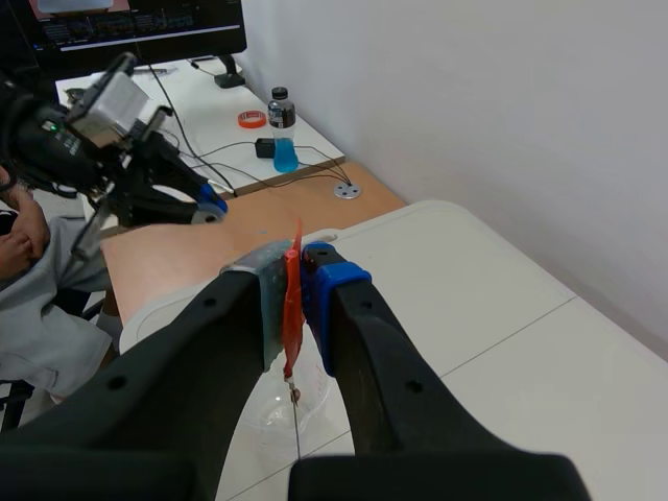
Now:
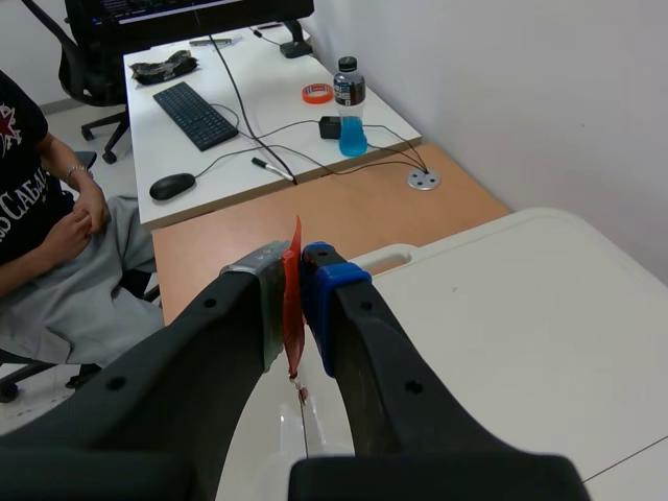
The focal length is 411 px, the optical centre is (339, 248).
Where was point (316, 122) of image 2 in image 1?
[252, 143]
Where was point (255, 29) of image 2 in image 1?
[192, 61]
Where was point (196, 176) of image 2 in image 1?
hidden
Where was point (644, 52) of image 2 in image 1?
[495, 88]
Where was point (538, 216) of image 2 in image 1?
[431, 205]
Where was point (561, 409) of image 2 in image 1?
[445, 329]
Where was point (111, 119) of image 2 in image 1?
hidden
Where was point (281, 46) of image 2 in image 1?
[215, 77]
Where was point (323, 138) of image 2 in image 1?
[258, 157]
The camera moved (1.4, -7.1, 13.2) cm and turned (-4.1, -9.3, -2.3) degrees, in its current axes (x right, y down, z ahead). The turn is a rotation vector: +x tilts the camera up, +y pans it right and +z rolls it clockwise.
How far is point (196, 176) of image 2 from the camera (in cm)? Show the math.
Same point in image 1: hidden, so can't triangulate
Estimated depth ≈ 98.3 cm
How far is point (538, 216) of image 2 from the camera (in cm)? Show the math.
Same point in image 1: (431, 205)
Lens distortion: small
Without the rotation = (431, 205) rotated by (4.1, 9.3, 2.3) degrees = (508, 177)
Parallax in y = 177 - 216 = -39 px
Pixels from centre = 177 - 248 = -71 px
Depth = (focal length * move down - pixels from centre * move ahead) / parallax = (411 * (-7.1) - (-71) * 13.2) / (-39) = (-2918.1 - (-937.2)) / (-39) = -1980.9 / (-39) = 50.8 cm
